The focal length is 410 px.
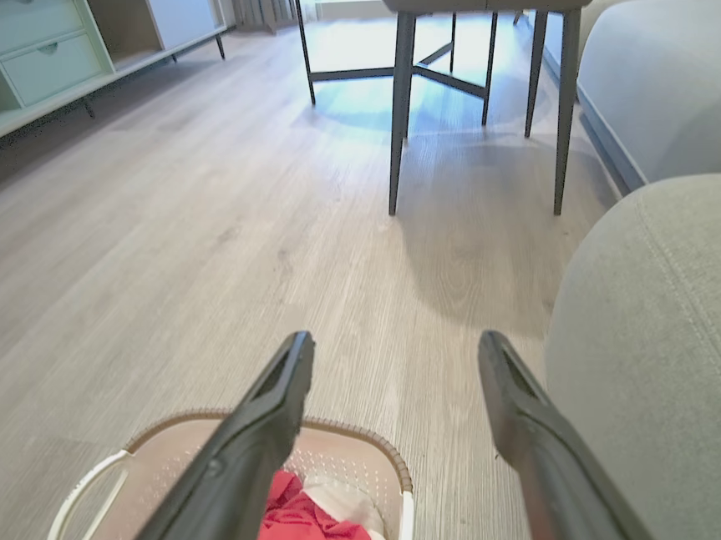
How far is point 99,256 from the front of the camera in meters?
1.027

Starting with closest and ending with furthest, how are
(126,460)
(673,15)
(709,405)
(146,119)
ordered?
1. (709,405)
2. (126,460)
3. (673,15)
4. (146,119)

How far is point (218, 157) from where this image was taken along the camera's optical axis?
1.422 metres

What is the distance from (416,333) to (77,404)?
0.560m

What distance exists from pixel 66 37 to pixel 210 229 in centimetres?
116.4

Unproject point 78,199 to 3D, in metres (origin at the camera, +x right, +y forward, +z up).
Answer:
(-0.850, 1.302, 0.215)

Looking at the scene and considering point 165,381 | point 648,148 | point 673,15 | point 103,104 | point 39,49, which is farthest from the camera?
point 103,104

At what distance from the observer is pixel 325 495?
0.456 metres

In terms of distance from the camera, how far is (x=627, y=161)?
0.914 meters

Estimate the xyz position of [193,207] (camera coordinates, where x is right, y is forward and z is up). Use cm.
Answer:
(-45.3, 116.4, 17.1)

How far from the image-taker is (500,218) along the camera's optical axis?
0.953 meters

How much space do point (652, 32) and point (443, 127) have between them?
64.9 cm

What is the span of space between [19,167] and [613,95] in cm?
200.1

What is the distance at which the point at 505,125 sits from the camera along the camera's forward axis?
1361 mm

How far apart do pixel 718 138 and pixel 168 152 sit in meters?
1.550

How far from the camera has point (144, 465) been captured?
17.18 inches

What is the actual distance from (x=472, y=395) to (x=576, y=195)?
2.156ft

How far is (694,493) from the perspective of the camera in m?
0.210

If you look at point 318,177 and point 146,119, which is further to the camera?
point 146,119

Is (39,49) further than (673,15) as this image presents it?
Yes

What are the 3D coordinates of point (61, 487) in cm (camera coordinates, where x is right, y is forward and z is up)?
(-40.2, 57.1, -29.3)

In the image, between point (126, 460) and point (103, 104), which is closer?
point (126, 460)

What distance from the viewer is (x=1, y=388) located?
73.5cm
